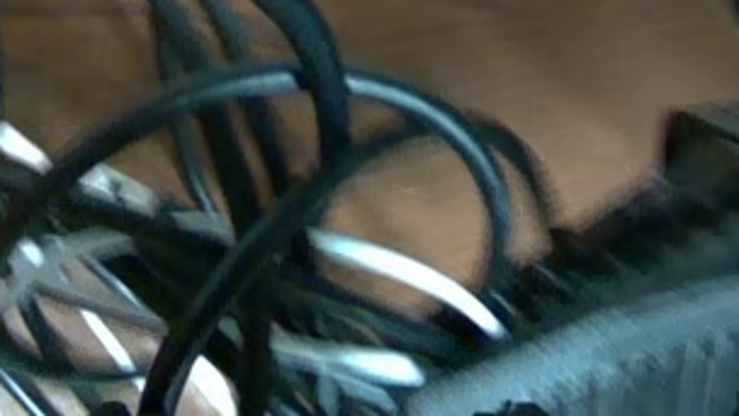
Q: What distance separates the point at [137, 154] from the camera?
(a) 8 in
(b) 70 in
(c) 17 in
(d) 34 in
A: (a)
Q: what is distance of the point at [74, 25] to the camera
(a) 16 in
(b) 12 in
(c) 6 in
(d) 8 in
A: (d)
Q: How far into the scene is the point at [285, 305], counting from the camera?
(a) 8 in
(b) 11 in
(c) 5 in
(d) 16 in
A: (c)
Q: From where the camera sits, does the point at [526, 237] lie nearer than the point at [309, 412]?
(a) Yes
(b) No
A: (b)
